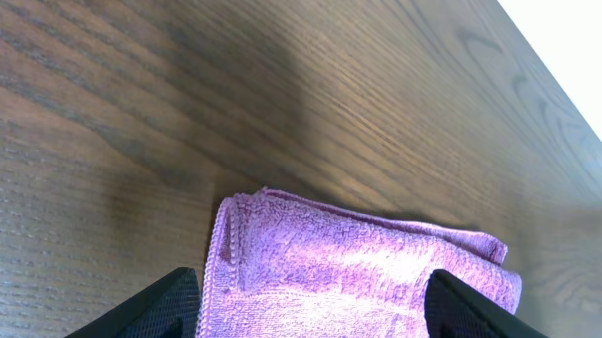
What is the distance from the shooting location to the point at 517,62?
430 millimetres

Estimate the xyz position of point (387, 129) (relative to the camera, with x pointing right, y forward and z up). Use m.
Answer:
(0.070, 0.261, 0.032)

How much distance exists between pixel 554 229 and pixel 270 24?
0.501 meters

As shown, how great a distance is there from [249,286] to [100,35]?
140mm

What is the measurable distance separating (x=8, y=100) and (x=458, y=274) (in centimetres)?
29.6

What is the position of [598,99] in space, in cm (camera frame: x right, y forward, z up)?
(53.1, 56.0, 12.5)

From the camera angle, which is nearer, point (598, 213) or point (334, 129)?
point (334, 129)

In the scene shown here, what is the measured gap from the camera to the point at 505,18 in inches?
16.48

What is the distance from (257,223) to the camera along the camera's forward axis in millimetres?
162

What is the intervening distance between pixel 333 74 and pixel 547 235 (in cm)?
42.0

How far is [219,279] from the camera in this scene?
0.535ft

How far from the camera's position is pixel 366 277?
21.6cm

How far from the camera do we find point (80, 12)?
146 millimetres

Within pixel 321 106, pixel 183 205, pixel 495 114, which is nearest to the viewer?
pixel 183 205

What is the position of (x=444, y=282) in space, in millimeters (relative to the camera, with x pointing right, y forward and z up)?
(38, 84, -30)

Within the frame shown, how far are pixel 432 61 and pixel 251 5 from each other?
192 millimetres

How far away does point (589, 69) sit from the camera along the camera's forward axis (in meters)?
0.504

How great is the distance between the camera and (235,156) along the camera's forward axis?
183 millimetres

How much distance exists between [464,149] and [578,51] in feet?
1.084

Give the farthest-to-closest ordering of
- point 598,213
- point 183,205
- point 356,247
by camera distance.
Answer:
point 598,213 > point 356,247 > point 183,205

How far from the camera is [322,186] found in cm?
21.7

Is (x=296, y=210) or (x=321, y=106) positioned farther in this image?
(x=321, y=106)

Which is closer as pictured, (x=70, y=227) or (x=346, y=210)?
(x=70, y=227)
